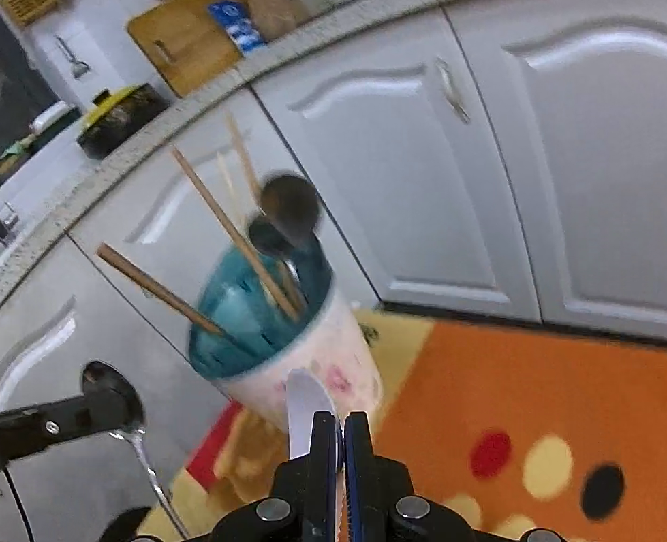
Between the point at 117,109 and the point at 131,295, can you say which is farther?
the point at 117,109

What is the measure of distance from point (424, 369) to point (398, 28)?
49.7 cm

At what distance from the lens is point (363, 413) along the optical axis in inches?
4.54

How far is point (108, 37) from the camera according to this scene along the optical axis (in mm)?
964

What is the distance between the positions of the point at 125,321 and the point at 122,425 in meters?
0.542

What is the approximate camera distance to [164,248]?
0.703 m

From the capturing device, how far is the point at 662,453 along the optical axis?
0.174 metres

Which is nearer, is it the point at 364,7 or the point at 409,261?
the point at 364,7

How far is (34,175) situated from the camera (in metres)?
0.937

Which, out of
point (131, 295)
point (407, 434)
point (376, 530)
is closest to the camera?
point (376, 530)

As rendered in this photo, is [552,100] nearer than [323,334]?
No

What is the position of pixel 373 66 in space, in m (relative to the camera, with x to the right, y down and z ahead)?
(0.064, -0.335, 0.626)

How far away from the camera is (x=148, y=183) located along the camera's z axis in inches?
26.44

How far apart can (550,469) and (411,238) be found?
71.5cm

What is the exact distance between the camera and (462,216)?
0.764 metres

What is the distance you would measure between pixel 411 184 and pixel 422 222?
0.315 ft

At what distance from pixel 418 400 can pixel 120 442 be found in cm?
59.7

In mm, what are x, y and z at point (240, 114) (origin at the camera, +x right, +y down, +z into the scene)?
(-185, -321, 795)

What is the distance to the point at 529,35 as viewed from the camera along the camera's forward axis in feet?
1.469

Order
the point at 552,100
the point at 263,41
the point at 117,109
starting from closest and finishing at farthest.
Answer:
1. the point at 552,100
2. the point at 117,109
3. the point at 263,41

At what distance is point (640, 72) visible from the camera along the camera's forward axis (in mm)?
382

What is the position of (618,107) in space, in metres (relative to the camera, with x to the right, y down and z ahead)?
(0.377, -0.230, 0.437)

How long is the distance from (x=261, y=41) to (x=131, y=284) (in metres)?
0.783
